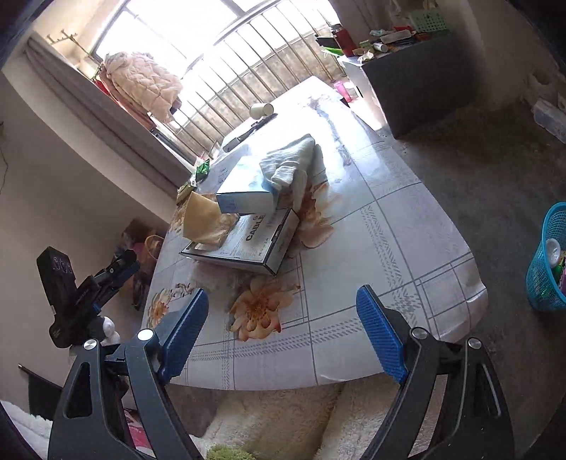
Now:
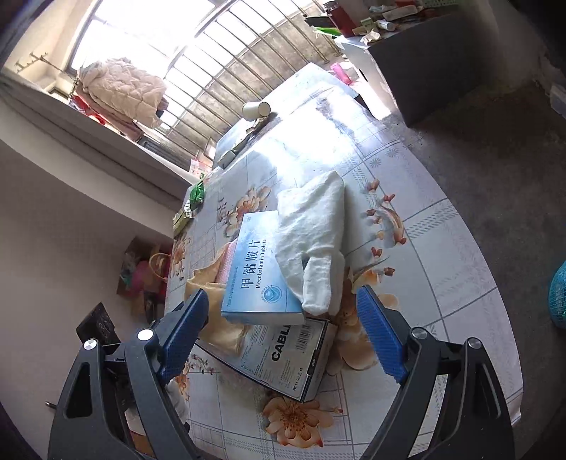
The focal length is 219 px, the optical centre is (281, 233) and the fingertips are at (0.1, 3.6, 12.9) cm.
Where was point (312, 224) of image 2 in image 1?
[286, 153]
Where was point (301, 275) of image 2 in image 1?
[274, 173]
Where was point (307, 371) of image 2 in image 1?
[272, 239]
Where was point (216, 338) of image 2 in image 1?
[203, 237]
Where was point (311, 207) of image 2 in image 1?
[288, 148]
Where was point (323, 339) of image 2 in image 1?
[286, 218]
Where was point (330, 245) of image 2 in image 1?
[296, 162]
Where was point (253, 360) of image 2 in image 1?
[231, 246]
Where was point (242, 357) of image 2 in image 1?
[222, 247]
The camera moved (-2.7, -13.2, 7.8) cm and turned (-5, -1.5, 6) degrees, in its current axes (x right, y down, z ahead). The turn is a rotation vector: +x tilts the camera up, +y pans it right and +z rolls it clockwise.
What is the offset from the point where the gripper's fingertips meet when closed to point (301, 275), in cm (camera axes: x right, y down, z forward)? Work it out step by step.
Same point in image 1: (274, 173)
Lens distortion: small
With the camera's turn undone = (274, 173) rotated by (5, 1.5, -6) degrees = (272, 153)
Parallax in y = 153 − 275 = -122 px
Pixels from centre = 153 − 233 = -80 px
Depth = (focal length × move down − pixels from centre × move ahead) ÷ parallax = (219 × (-13.2) − (-80) × 7.8) ÷ (-122) = (-2890.8 − (-624)) ÷ (-122) = -2266.8 ÷ (-122) = 18.6 cm
Right of the camera = (x − centre x) × depth ÷ focal length = (301 − 281) × 18.6 ÷ 219 = 1.7 cm
Down from the camera = (y − centre y) × depth ÷ focal length = (275 − 233) × 18.6 ÷ 219 = 3.6 cm
Offset = (right, down, depth) − fingertips = (1.7, 3.6, 18.6) − (0.1, 3.6, 12.9) = (1.6, 0.0, 5.7) cm
If I closed now, would that point be between the fingertips? no
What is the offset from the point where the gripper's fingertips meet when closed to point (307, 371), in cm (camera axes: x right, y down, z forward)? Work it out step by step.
Same point in image 1: (272, 239)
Lens distortion: too large to triangulate
Depth ≈ 16.0 cm
Right of the camera ≈ 2.2 cm
Down from the camera ≈ 11.8 cm
Offset = (right, down, depth) − fingertips = (2.2, 11.8, 16.0) − (0.1, 3.6, 12.9) = (2.1, 8.2, 3.1) cm
If I closed now, would that point be between the fingertips? no
